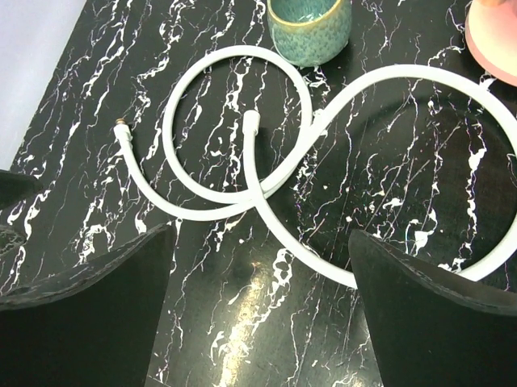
the teal mug at <309, 30> left-right offset from the fingertips: 2.3 in to the right
the teal mug at <309, 30> along-axis offset from fingertips: 11.9 in
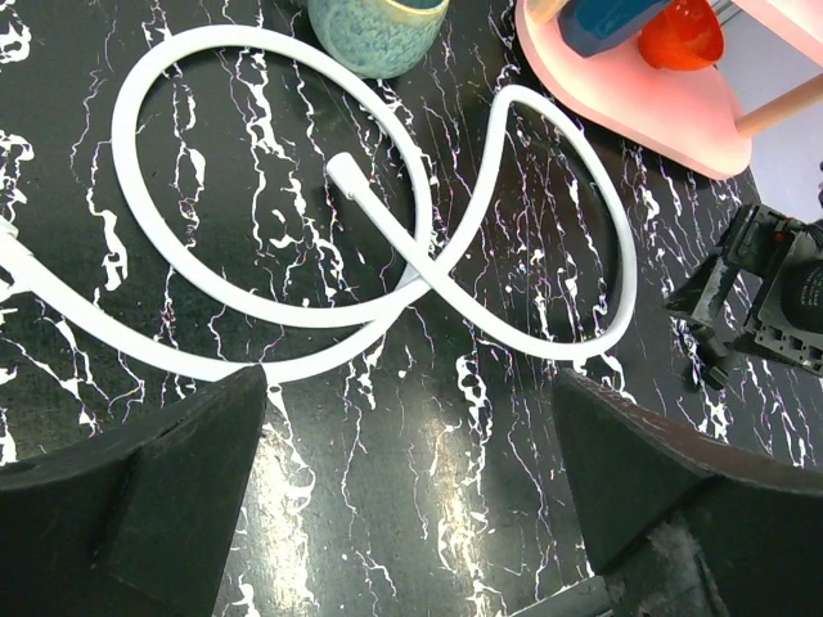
the teal mug at <378, 39> left-right offset from the fingertips: 1.0 in to the left
the teal mug at <378, 39> along-axis offset from fingertips: 12.6 in
